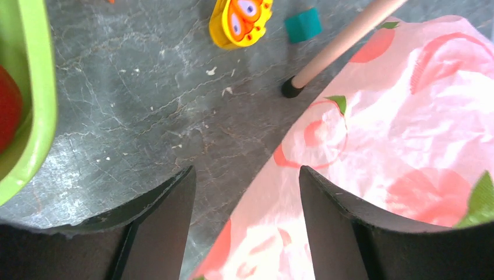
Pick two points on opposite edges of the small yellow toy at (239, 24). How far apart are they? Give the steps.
Actual size ≈ 4.9 cm
Edges: (209, 24), (264, 24)
Size in pixels = 264 - 209 = 55 px
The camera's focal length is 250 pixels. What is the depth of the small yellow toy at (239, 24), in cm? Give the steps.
Distance from the camera = focal length · actual size / size in pixels = 250 · 4.9 / 55 = 22.3 cm
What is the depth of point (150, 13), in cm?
20.4
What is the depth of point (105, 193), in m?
0.214
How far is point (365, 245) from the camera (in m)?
0.066
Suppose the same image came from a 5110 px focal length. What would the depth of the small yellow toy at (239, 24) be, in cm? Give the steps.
Distance from the camera = focal length · actual size / size in pixels = 5110 · 4.9 / 55 = 455.3 cm
